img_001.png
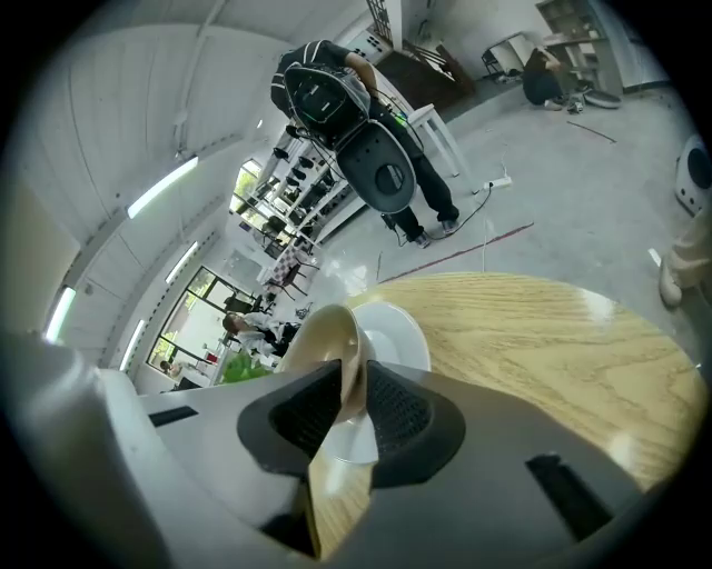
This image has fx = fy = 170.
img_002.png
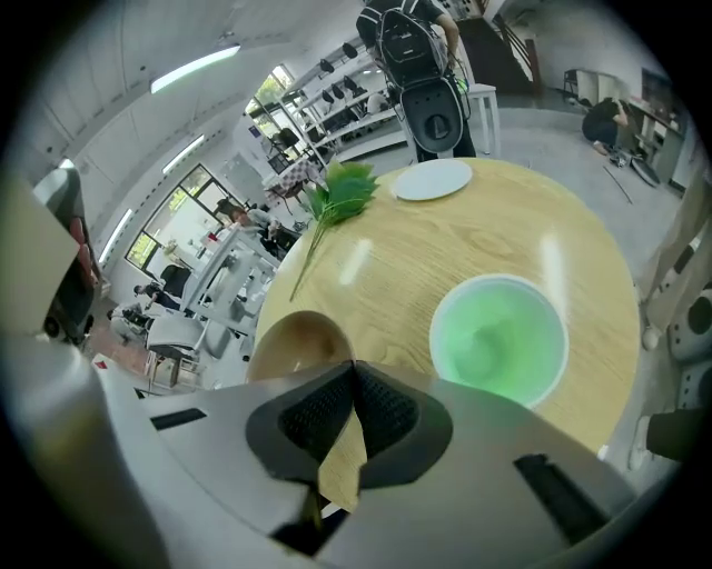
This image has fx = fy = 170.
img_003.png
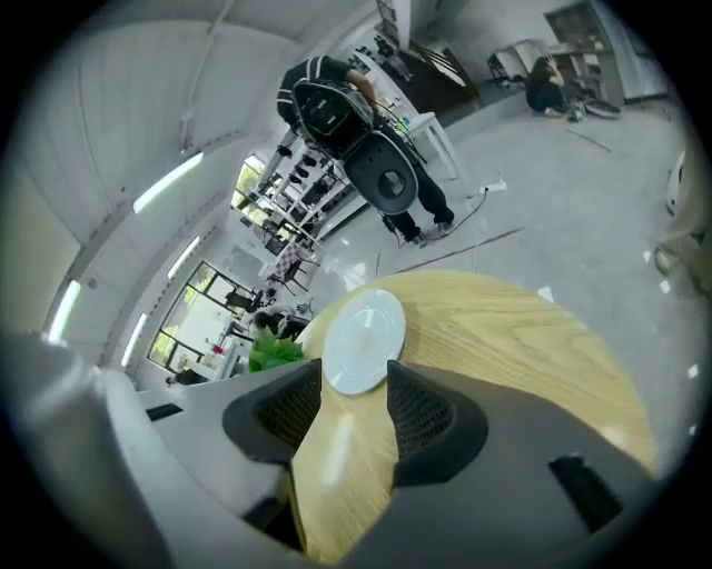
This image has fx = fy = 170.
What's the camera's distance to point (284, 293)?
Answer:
364 centimetres
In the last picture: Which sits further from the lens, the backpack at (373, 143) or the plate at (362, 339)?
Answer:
The backpack
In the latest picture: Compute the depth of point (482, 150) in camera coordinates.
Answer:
139 centimetres
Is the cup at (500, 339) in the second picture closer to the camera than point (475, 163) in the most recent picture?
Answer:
Yep
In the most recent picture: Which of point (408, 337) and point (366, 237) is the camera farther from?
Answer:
Point (366, 237)
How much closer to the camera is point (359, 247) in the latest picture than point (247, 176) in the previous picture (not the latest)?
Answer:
191 centimetres
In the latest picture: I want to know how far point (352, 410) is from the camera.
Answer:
18 centimetres
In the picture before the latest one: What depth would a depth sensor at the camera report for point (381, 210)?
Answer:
30 centimetres
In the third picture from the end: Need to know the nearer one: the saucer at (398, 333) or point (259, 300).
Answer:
The saucer at (398, 333)
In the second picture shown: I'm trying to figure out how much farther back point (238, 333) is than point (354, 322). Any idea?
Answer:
86 centimetres
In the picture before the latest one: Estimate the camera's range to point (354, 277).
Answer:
24 centimetres
